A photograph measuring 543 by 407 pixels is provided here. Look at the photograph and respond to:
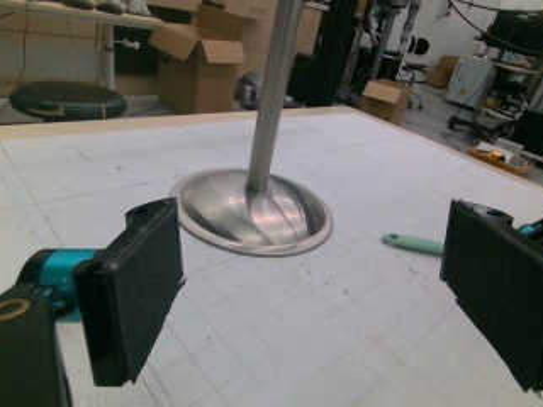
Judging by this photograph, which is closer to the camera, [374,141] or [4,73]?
[374,141]

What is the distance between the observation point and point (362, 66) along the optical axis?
3.66 m

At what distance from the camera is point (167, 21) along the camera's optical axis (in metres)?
2.58

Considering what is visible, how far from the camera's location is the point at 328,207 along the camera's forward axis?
1.185 ft

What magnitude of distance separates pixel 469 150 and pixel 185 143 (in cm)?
294.6

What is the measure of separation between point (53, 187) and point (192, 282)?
16.3 cm

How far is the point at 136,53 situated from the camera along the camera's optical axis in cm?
245.3

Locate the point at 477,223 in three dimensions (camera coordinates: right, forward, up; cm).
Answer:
(5.0, 8.8, -0.5)

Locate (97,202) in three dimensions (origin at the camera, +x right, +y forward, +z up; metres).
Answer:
(-0.143, 0.305, 0.001)

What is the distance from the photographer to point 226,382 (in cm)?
18.8

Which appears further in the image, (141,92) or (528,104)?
(528,104)

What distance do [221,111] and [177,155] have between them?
2075 millimetres

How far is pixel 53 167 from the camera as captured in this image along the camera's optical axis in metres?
0.34

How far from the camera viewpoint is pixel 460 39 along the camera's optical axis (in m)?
4.40

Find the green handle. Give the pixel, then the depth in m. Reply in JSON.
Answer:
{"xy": [413, 246], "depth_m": 0.328}

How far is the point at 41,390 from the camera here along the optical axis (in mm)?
44

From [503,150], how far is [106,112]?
280.6 centimetres

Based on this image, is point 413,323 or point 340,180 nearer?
point 413,323
